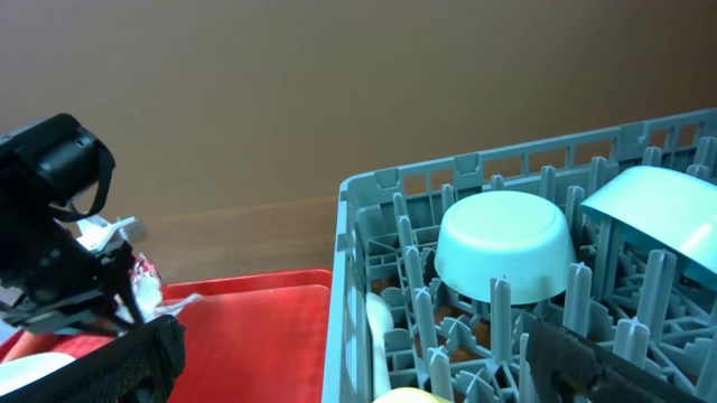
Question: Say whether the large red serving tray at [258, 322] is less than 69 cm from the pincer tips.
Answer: yep

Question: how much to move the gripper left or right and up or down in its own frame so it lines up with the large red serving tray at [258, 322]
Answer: 10.4 cm to the left, then 20.7 cm down

